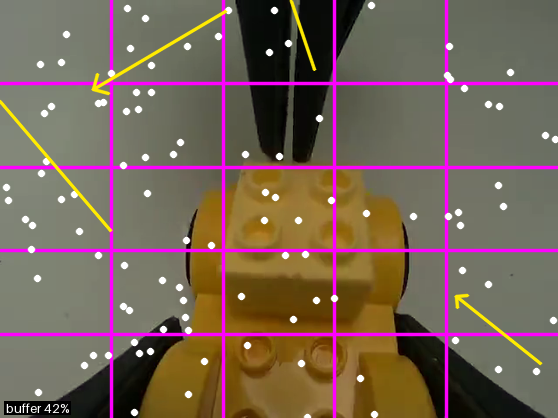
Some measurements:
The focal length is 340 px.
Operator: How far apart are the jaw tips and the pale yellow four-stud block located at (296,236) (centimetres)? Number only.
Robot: 3.6
